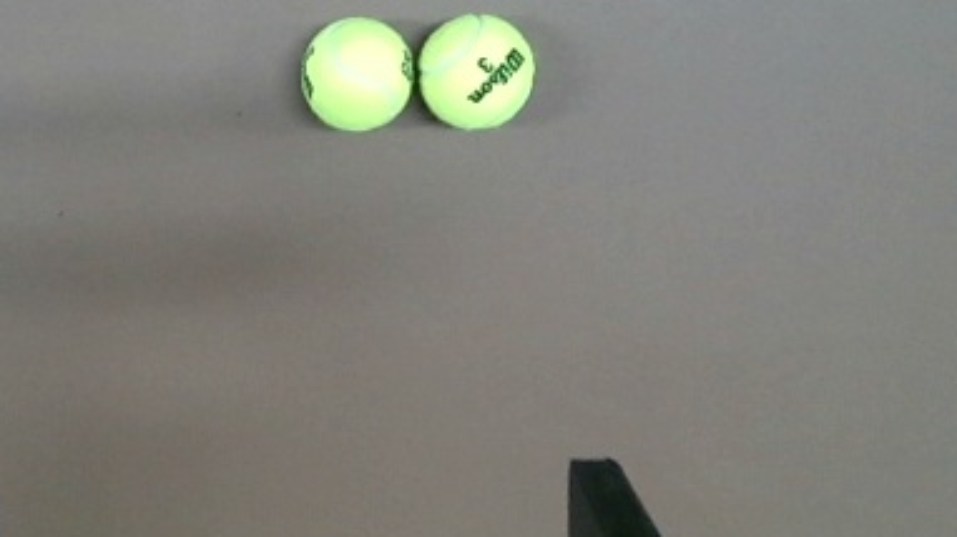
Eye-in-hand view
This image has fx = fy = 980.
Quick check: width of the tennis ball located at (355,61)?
~65 millimetres
